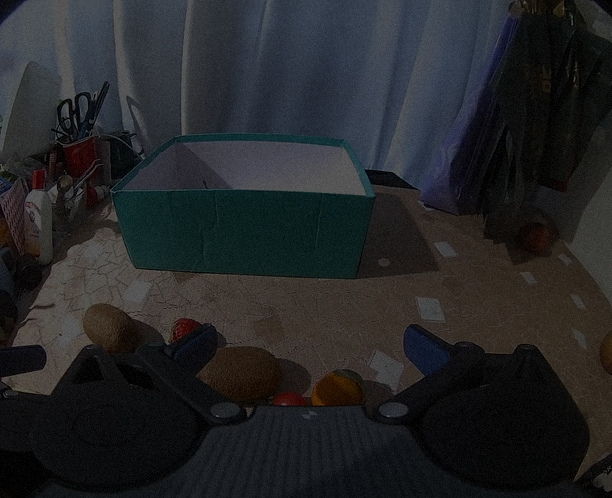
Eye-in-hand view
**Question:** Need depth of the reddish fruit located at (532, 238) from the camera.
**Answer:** about 420 mm

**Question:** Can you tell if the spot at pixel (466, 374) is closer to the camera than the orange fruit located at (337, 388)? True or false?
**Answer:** true

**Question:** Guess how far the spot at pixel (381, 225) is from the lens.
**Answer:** about 443 mm

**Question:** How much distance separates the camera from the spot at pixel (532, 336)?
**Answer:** about 282 mm

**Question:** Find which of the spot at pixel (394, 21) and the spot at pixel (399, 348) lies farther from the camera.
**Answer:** the spot at pixel (394, 21)

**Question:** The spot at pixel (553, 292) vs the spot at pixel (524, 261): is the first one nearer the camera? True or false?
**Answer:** true

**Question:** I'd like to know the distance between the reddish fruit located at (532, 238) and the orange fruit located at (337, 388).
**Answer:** about 482 mm

